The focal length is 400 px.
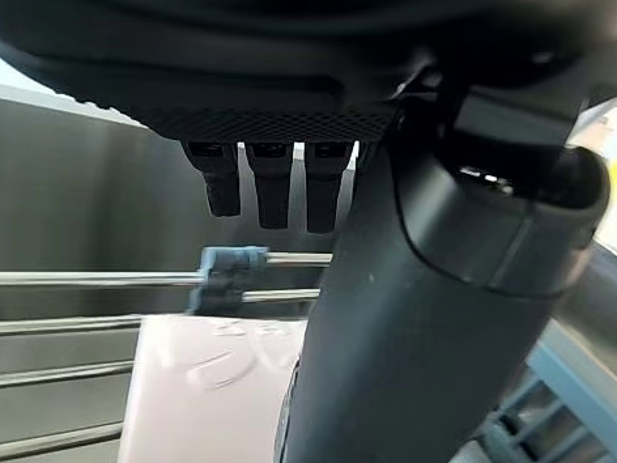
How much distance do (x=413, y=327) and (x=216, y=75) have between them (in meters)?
0.047

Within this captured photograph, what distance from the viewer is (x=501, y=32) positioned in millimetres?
47

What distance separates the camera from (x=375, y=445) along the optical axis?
7.7cm

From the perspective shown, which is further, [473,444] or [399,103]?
[473,444]

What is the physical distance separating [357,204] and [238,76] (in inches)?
1.26

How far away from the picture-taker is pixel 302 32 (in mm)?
46

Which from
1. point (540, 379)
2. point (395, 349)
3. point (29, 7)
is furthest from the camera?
point (540, 379)

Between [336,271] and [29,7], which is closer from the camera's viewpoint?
[29,7]

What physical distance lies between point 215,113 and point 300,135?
1.9 centimetres

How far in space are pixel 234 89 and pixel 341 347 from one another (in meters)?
0.048

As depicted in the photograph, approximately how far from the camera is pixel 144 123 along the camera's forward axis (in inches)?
3.17

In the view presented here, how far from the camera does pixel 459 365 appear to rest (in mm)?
65

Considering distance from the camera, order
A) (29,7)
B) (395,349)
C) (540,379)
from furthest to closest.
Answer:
1. (540,379)
2. (395,349)
3. (29,7)

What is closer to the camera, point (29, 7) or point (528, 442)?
point (29, 7)

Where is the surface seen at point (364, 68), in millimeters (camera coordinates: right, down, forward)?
(7, -22, 52)

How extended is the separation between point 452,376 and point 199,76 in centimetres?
6.0

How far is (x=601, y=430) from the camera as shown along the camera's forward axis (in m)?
0.226

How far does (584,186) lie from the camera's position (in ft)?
0.191

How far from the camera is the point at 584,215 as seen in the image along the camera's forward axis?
0.176 feet

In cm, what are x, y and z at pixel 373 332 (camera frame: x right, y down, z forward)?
(1.1, 1.7, 6.7)

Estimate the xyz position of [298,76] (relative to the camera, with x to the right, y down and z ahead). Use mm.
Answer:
(-1, -21, 53)

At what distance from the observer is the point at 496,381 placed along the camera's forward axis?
67 mm

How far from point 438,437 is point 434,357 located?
0.020 meters
